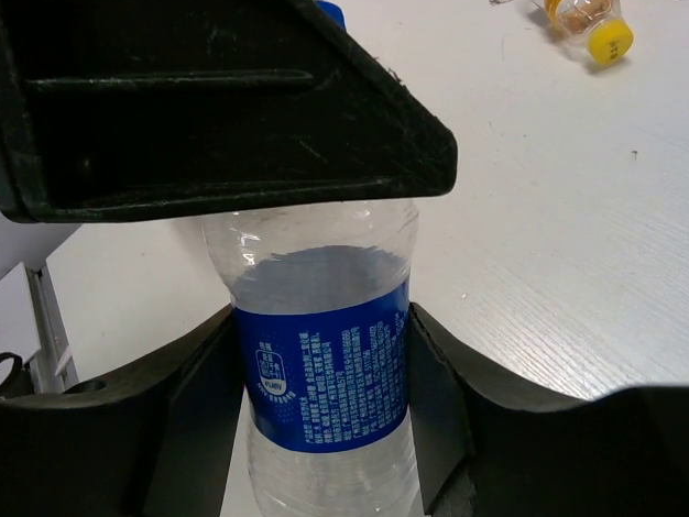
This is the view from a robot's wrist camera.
Operator: is the camera less than 8 inches away from the blue-capped bottle located at (326,372)
Write 1 for yes and 0 for no.
Robot: 1
Operator: I want the one farther from the camera, the small orange bottle located at (578,15) or point (361,443). Tell me briefly.
Robot: The small orange bottle located at (578,15), I'd say.
Operator: is the camera less than 9.7 inches away from point (35,286)
Write 1 for yes and 0 for no.
Robot: 0
Operator: Could you check if point (638,72) is closer to the camera than 30 inches? Write 1 for yes and 0 for no.
Robot: 1
Operator: What's the distance between the blue-capped bottle located at (326,372) and the small orange bottle located at (578,15)? Tell me briefly.
Robot: It comes to 17.0 inches.
Operator: In the actual world, point (35,286) is how far from point (232,120)? Tell me briefly.
Robot: It comes to 26.6 inches.
